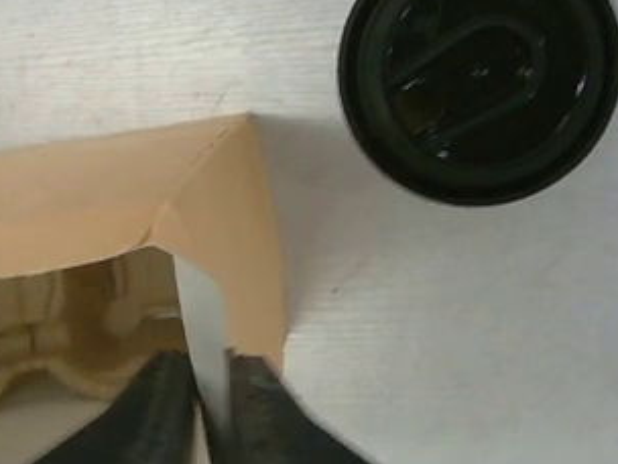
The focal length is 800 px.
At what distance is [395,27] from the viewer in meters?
0.256

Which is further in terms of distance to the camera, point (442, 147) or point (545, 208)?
point (545, 208)

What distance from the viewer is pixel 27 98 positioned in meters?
0.374

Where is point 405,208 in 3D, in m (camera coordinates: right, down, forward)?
(0.043, -0.011, 0.372)

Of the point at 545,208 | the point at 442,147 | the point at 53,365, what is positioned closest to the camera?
the point at 442,147

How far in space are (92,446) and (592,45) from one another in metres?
0.214

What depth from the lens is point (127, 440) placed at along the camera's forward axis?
91 mm

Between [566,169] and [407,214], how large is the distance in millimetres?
110

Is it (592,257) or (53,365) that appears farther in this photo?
(592,257)

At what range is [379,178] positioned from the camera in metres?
0.370

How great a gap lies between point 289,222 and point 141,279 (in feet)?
0.258

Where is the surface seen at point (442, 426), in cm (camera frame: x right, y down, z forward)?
(6.2, 9.2, 39.2)

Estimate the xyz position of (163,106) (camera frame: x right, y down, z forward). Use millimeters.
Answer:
(-68, -59, 370)

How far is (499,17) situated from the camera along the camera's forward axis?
0.252m

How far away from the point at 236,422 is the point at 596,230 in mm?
300

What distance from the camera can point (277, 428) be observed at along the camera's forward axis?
9.7cm

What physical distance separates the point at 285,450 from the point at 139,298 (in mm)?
257

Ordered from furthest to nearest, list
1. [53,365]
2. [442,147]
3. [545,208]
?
[545,208]
[53,365]
[442,147]

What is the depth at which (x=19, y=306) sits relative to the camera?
1.068 ft

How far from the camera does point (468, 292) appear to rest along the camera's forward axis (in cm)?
37.8

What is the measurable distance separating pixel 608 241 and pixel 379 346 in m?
0.112

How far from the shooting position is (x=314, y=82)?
14.30 inches
